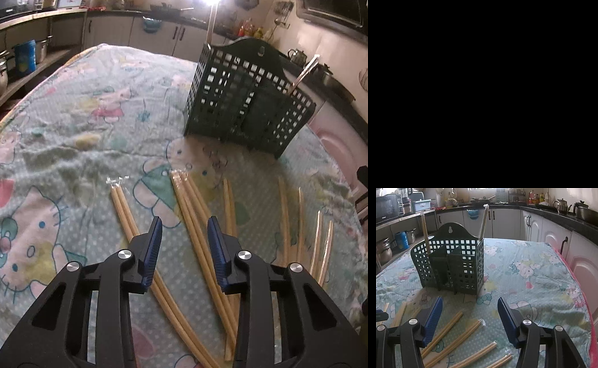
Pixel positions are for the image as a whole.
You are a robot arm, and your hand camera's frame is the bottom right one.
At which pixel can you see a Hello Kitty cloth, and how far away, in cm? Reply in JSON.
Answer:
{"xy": [537, 278], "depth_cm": 32.3}

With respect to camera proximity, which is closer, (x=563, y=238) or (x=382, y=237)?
(x=563, y=238)

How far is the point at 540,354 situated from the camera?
152 mm

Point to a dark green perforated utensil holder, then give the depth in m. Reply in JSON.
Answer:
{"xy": [452, 263], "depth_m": 0.235}

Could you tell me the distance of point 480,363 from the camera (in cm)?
14.9

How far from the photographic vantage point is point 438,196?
1.513 meters

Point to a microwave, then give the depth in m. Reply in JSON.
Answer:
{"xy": [382, 210], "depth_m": 0.563}

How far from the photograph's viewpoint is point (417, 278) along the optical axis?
1.085ft

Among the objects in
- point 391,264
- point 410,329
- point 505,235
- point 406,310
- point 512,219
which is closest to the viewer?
point 410,329

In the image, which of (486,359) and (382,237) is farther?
(382,237)

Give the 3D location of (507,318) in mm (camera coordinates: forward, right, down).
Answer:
(91, 17, 33)

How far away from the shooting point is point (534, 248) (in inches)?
20.05

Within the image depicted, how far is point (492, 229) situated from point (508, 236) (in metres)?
0.246

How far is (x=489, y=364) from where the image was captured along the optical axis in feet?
0.482

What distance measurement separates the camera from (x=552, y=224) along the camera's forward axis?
0.554m

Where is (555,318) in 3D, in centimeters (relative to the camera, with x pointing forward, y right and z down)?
(20.5, 14.8, 8.7)

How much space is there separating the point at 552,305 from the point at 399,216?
53.28 inches

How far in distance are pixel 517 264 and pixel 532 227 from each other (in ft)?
2.631

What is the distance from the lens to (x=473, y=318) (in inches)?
8.83

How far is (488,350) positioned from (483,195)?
2.206m

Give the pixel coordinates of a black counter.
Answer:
[575, 222]
